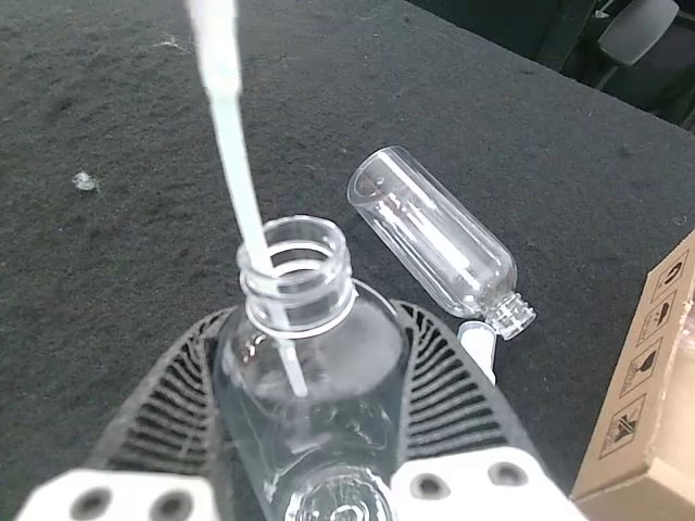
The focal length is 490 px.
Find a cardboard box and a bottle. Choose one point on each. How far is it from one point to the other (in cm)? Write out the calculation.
Cardboard box: pixel (635, 477), depth: about 16.2 cm
Bottle: pixel (315, 440), depth: about 10.7 cm
Difference across the image: about 10.7 cm
Depth difference = 16.2 - 10.7 = 5.5 cm
Distance = sqrt(difference across the image^2 + depth difference^2) = sqrt(10.7^2 + 5.5^2) = 12.0 cm
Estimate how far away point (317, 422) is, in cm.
10.6
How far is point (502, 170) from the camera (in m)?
0.325
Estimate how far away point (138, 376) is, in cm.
20.9
